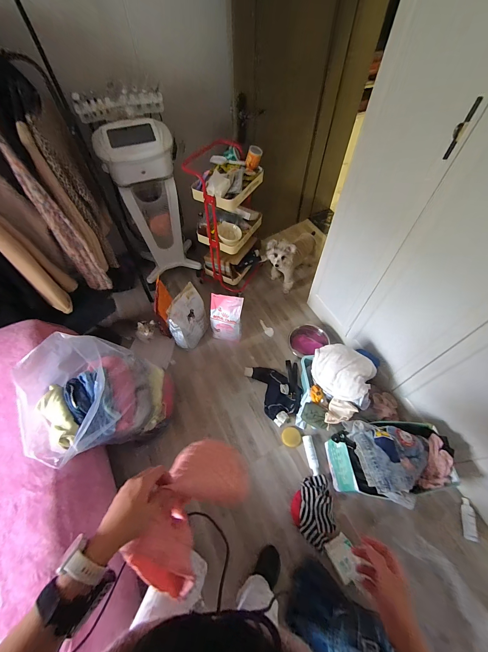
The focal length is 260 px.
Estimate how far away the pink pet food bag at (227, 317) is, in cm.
164.2
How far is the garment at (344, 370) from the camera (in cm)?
130.1
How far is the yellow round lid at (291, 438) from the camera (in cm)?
139.8
